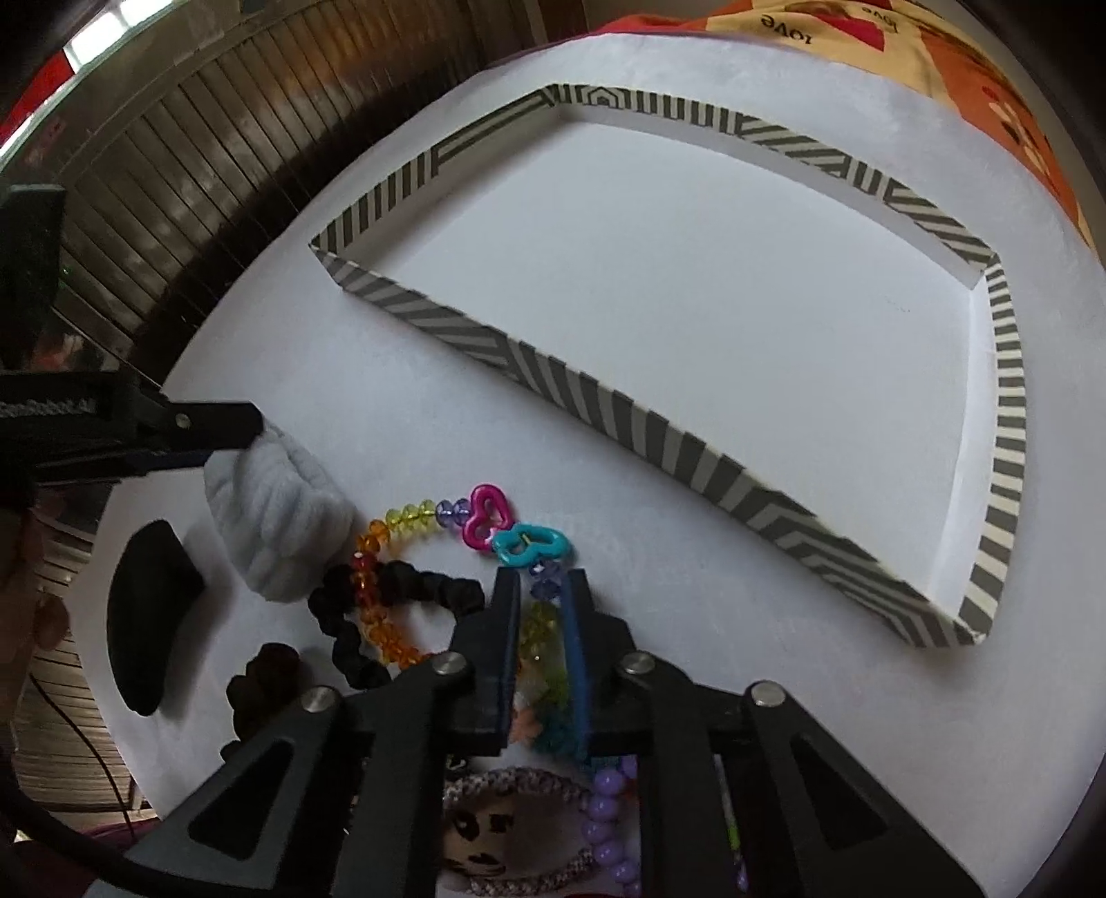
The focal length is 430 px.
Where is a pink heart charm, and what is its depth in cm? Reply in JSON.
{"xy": [493, 516], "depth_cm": 14.3}
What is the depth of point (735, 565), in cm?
12.3
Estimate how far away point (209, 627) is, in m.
0.156
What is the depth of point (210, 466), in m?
0.131
